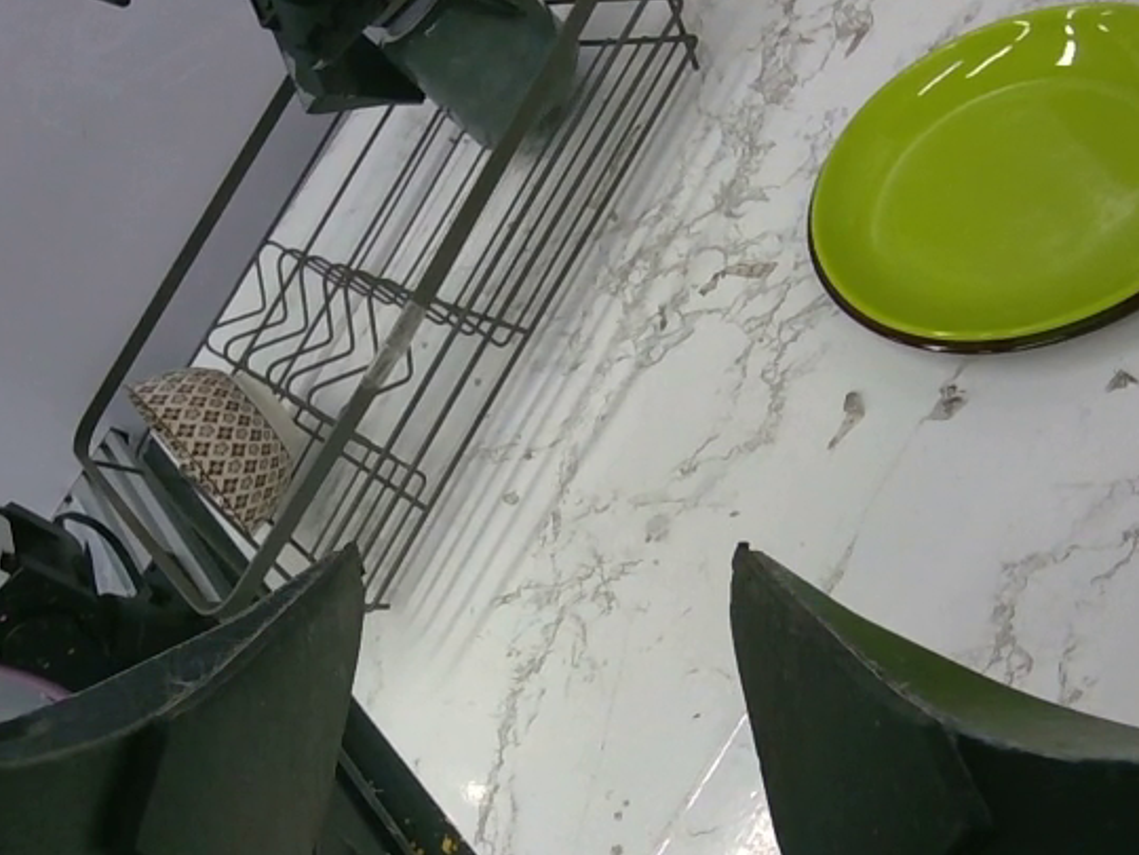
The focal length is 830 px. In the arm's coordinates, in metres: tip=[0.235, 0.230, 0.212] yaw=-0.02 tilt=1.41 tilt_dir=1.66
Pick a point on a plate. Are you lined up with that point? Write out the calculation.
Plate: at (1036, 180)
Going straight down, the gripper lands at: (868, 740)
Offset right in the image ≈ 0.109 m
Offset up in the image ≈ 0.196 m
Image right, in the arm's axes = (cos(yaw), sin(yaw)) = (cos(-0.02), sin(-0.02)) = (1.000, -0.020)
Image up, in the arm's axes = (-sin(yaw), cos(yaw)) = (0.020, 1.000)
Move = offset right · image right + offset up · image up = 0.109 · (1.000, -0.020) + 0.196 · (0.020, 1.000) = (0.113, 0.194) m
Target = tip + move = (0.235, 0.230) + (0.113, 0.194) = (0.348, 0.424) m
Length of the move = √(0.113² + 0.194²) = 0.225 m
Lined up (within 0.02 m)? 0.225 ≥ 0.02, so no
